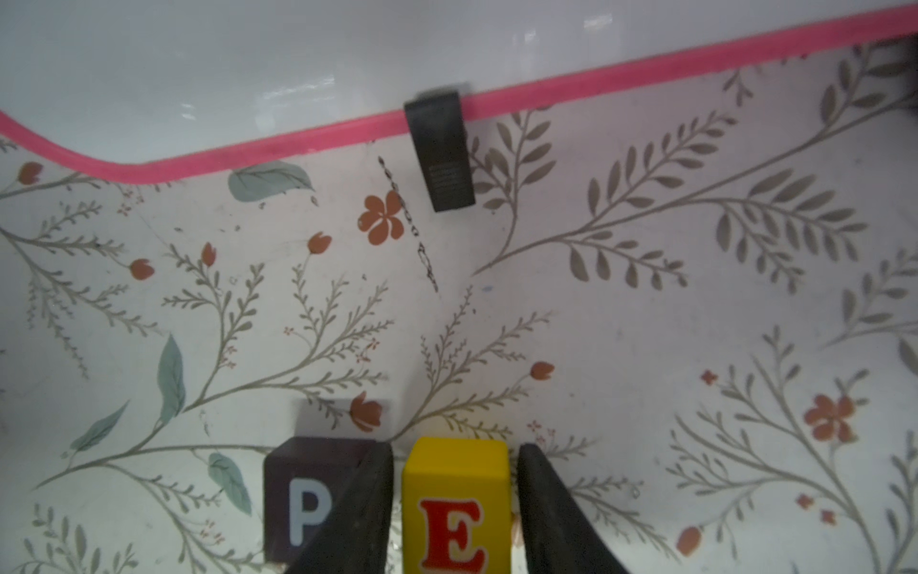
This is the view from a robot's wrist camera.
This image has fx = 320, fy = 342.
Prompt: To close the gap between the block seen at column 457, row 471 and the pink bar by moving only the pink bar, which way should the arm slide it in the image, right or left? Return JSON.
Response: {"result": "right"}

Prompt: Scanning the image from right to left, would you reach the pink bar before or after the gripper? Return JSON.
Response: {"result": "after"}

